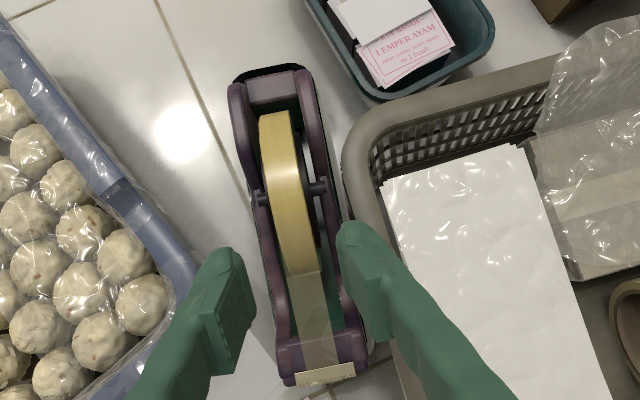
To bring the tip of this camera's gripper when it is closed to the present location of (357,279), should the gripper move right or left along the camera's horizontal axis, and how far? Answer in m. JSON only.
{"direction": "right", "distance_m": 0.023}

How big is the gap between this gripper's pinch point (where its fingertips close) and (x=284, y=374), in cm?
10.0

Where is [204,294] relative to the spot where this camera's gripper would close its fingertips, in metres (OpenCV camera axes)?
(-0.029, 0.003, -0.030)

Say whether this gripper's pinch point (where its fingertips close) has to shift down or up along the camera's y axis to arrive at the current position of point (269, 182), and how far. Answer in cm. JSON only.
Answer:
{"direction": "up", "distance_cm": 3.8}

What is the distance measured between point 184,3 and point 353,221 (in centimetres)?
31.2

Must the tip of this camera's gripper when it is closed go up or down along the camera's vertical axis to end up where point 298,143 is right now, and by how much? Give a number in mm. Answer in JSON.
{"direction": "up", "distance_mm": 62}

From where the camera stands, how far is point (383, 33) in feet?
1.06

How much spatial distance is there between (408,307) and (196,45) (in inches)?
12.99

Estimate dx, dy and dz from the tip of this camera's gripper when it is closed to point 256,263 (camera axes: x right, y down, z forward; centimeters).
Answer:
(-4.0, 2.1, 16.7)

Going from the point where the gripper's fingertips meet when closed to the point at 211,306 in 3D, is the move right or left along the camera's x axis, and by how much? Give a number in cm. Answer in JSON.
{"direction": "left", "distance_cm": 2.4}

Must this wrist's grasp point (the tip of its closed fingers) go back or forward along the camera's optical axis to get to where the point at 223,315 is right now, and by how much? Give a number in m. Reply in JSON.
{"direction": "back", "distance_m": 0.033}

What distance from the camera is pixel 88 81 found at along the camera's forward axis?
372 millimetres

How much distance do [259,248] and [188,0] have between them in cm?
22.9

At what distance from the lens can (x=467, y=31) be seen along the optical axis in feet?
1.06

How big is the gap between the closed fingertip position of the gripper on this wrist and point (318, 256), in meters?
0.09

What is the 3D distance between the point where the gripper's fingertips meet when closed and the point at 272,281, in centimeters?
11.2

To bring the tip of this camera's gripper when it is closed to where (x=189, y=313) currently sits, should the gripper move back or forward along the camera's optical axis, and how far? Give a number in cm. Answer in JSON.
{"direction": "back", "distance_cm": 3.8}

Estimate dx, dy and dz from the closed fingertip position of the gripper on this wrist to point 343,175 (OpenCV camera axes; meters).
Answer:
(0.024, -0.044, 0.084)

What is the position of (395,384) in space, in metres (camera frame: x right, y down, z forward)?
(0.056, 0.138, 0.323)

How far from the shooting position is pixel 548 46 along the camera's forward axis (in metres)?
0.36
